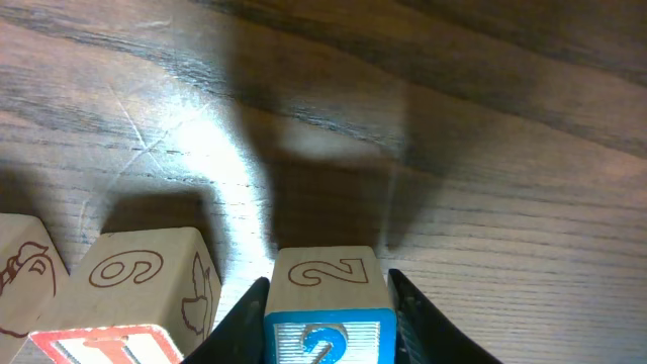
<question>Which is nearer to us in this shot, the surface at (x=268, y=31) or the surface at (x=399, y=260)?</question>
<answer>The surface at (x=268, y=31), by the look of it.</answer>
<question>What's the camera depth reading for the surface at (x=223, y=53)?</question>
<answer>The depth is 6.7 cm.</answer>
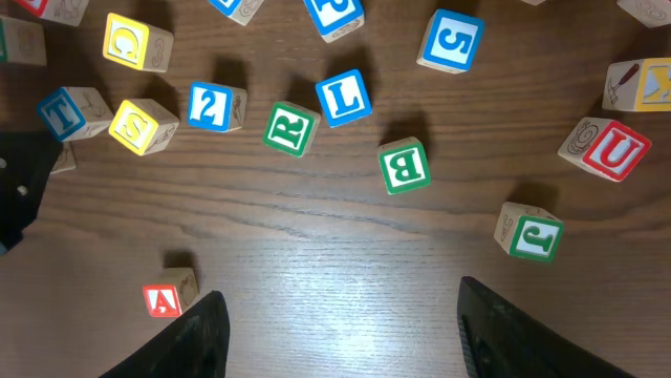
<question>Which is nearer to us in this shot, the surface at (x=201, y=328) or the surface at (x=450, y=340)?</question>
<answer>The surface at (x=201, y=328), by the look of it.</answer>
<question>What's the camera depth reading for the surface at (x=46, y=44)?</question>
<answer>The depth is 26.4 cm.</answer>
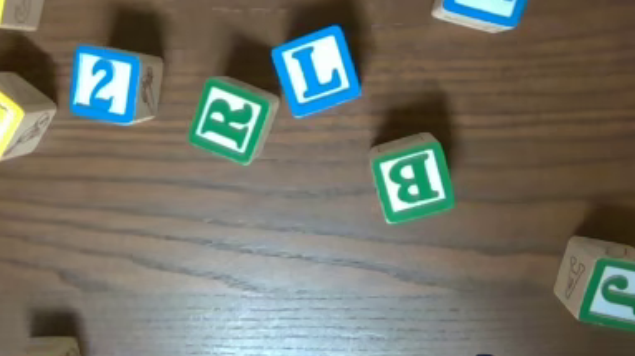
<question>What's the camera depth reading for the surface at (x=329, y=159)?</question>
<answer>The depth is 26.1 cm.</answer>
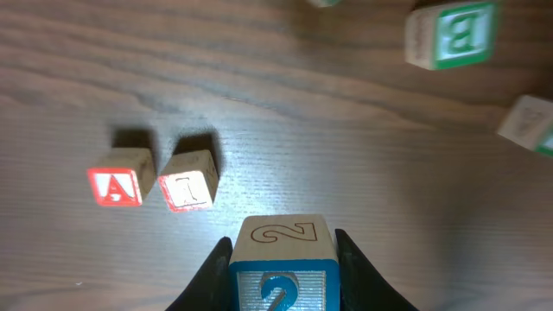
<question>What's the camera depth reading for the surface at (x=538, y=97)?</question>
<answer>The depth is 19.5 cm.</answer>
